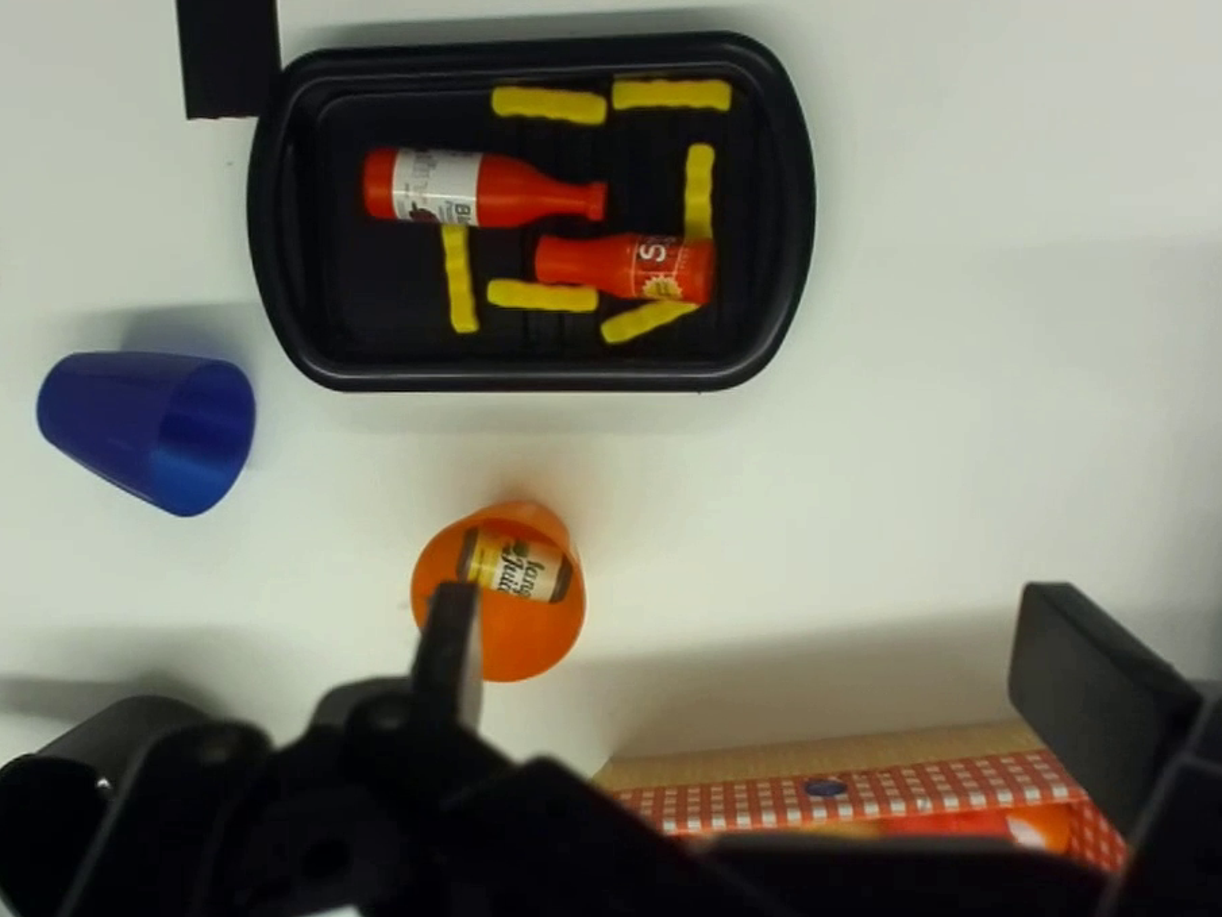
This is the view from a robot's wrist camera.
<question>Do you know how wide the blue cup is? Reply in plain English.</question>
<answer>My estimate is 6.8 cm.</answer>
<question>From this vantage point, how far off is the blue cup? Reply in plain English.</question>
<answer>Looks like 44.4 cm.</answer>
